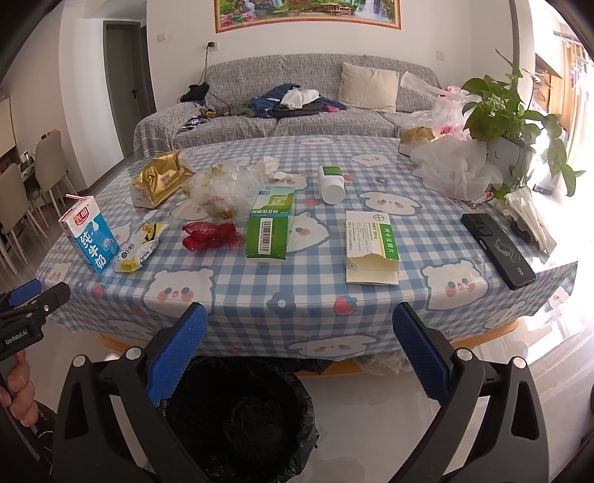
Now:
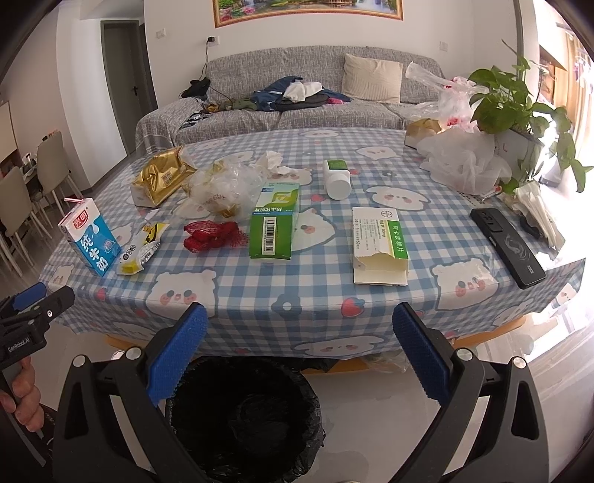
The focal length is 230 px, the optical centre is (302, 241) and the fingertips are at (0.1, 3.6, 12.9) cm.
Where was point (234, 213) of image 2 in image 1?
[231, 214]
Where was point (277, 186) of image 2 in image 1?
[274, 190]
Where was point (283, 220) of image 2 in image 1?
[279, 222]
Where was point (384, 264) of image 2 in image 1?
[375, 265]
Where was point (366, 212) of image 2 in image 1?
[359, 216]
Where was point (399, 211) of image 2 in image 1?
[391, 216]
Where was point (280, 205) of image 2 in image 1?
[277, 207]
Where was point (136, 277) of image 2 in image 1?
[134, 275]
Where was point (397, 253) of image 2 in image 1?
[388, 254]
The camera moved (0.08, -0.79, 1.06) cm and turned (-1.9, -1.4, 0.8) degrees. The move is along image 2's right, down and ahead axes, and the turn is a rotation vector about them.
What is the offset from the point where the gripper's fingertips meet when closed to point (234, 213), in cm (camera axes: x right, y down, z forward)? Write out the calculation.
Match in image 1: (231, 214)
Lens distortion: small
Without the rotation = (231, 214) rotated by (1.9, 1.4, -0.8) degrees = (236, 207)
Disparity in y = 207 - 213 = -6 px, too small to triangulate
Depth by eye ≈ 29.7 cm
Right of the camera ≈ -9.2 cm
Down from the camera ≈ -3.9 cm
Offset = (right, down, depth) - fingertips = (-9.2, -3.9, 29.7) - (0.1, 3.6, 12.9) = (-9.3, -7.5, 16.8) cm
Would the fingertips close on that exact spot? no
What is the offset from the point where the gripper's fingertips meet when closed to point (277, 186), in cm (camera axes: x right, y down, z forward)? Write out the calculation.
Match in image 1: (274, 190)
Lens distortion: small
Without the rotation = (274, 190) rotated by (1.9, 1.4, -0.8) degrees = (279, 182)
Disparity in y = 182 - 186 = -4 px, too small to triangulate
Depth by eye ≈ 29.3 cm
Right of the camera ≈ -3.3 cm
Down from the camera ≈ -7.2 cm
Offset = (right, down, depth) - fingertips = (-3.3, -7.2, 29.3) - (0.1, 3.6, 12.9) = (-3.4, -10.8, 16.4) cm
Would the fingertips close on that exact spot? no
